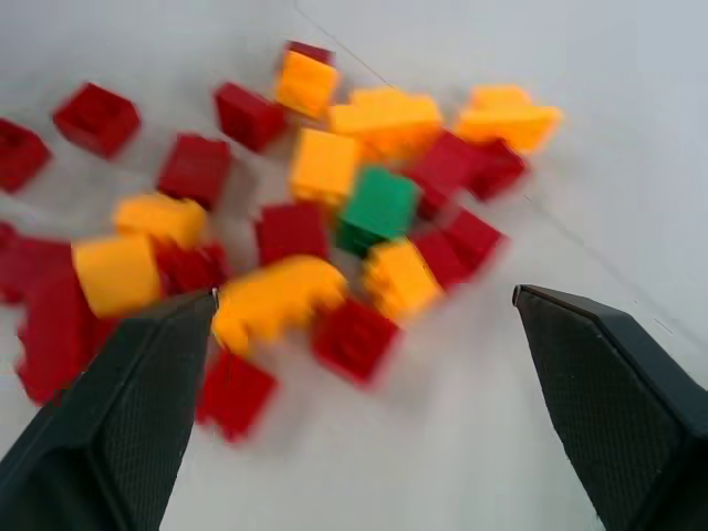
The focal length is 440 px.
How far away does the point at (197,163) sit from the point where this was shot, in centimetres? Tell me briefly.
The estimated depth of the point at (197,163) from the camera is 21.7 cm.
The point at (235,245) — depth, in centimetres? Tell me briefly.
Looking through the camera, the point at (235,245) is about 21.3 cm away.
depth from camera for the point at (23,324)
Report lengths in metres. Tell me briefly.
In this image, the depth of the point at (23,324) is roughly 0.160 m.
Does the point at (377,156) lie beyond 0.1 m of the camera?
yes
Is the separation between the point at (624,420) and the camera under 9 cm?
yes
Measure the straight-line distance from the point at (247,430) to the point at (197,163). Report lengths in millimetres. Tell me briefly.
The point at (247,430) and the point at (197,163) sit about 131 mm from each other.
